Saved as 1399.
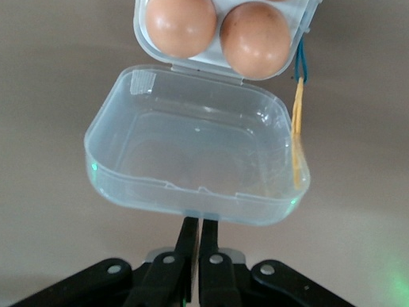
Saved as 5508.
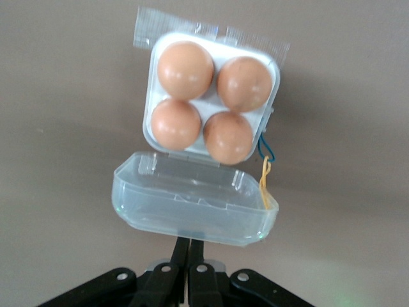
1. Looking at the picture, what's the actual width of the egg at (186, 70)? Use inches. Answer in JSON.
{"answer_in": 1.6}
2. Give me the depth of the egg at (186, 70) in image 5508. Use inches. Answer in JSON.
{"answer_in": 7.1}
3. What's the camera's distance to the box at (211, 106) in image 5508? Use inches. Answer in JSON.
{"answer_in": 8.2}
